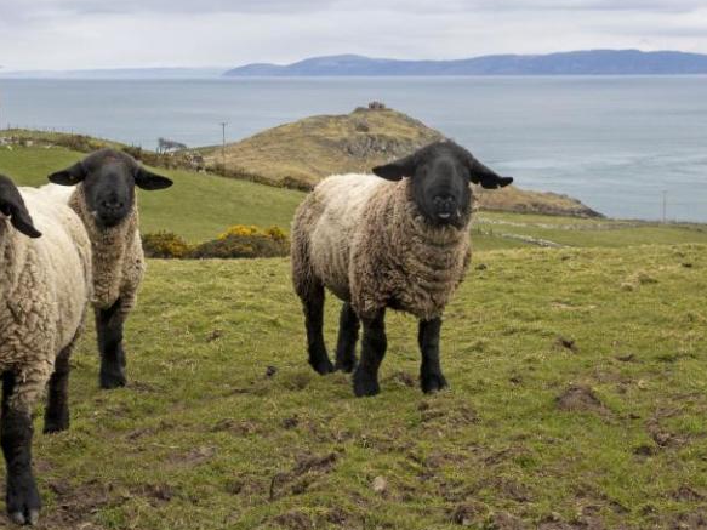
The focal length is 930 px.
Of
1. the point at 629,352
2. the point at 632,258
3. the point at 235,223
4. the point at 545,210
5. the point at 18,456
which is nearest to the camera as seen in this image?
the point at 18,456

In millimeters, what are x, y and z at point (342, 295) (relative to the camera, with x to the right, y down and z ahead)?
(-131, 366, 11226)

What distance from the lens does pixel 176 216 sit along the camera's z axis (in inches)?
1578

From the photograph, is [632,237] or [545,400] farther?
[632,237]

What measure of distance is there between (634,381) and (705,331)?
2.57m

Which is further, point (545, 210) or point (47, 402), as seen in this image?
point (545, 210)

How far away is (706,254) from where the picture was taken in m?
18.7

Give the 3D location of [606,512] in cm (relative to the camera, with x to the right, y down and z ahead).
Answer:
(196, 191, 716)

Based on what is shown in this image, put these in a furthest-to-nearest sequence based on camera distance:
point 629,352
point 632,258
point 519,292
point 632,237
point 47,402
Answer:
1. point 632,237
2. point 632,258
3. point 519,292
4. point 629,352
5. point 47,402

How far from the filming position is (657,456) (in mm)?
8290

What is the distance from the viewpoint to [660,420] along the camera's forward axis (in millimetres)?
9211

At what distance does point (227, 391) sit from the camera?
35.0 ft

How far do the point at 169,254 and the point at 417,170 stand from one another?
60.5 feet

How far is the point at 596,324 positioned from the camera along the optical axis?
524 inches

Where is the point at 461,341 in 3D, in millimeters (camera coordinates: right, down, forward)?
(1483, 1047, 12710)

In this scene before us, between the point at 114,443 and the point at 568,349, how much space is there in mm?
5970

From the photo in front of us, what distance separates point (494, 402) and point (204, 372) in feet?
12.1

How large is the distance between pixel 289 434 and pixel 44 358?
247 centimetres

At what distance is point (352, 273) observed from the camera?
10428 mm

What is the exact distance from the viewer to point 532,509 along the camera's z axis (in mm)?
7091

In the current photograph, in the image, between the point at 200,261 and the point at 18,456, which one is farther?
the point at 200,261

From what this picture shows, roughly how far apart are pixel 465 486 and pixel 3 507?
369 cm

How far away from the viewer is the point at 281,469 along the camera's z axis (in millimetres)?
8034
